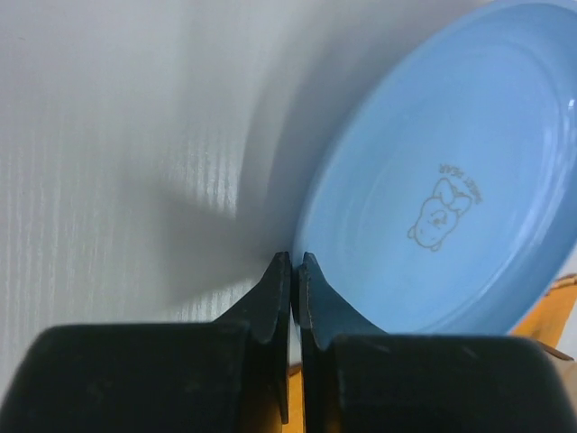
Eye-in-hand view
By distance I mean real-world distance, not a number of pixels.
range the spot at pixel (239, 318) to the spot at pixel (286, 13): 0.102 m.
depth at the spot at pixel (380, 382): 0.031 m.
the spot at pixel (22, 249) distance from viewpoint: 0.098 m.
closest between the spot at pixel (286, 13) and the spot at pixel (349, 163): The spot at pixel (286, 13).
